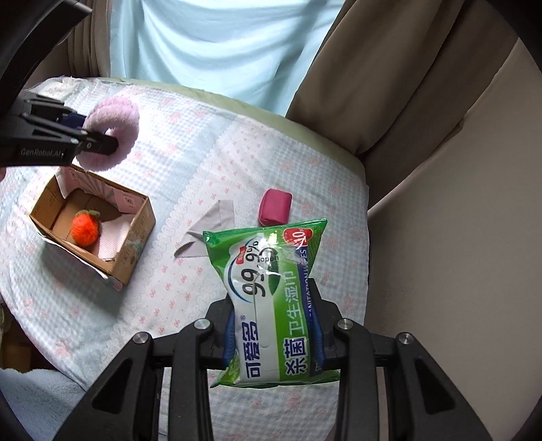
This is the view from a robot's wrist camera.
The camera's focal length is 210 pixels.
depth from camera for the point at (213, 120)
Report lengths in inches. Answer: Roughly 24.3 in
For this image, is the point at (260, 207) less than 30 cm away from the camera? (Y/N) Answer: N
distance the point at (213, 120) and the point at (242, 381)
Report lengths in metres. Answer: Roughly 0.727 m
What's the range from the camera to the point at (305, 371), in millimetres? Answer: Roughly 76 mm
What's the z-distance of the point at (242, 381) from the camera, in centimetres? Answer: Roughly 7.3 cm
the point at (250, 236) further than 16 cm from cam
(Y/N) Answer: N
